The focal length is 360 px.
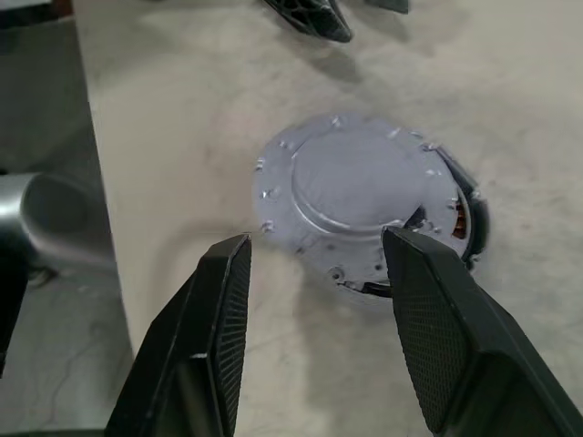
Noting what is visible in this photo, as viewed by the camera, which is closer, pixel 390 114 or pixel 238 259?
pixel 238 259

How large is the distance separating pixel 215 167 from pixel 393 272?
0.136m

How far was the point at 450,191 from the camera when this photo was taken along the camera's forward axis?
157mm

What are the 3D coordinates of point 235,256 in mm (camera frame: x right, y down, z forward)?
(-12, 9, 82)

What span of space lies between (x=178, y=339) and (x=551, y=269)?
0.194 meters

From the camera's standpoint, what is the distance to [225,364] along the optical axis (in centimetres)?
6.7

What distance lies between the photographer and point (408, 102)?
0.236 m

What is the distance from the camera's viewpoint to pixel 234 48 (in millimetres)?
255

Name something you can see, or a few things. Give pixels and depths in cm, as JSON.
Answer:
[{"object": "lid", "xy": [352, 187], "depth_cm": 15.2}]

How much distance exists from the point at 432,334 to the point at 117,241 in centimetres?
17.0

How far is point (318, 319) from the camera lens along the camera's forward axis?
17.1 cm

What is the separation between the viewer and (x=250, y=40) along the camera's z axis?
25.9cm

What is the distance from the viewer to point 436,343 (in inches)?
2.70

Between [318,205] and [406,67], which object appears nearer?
[318,205]

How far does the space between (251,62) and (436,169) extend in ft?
0.504

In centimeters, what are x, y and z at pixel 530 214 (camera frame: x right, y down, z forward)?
(13.5, -0.2, 19.6)

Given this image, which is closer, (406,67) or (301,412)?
(301,412)

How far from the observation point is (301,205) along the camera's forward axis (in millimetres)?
151
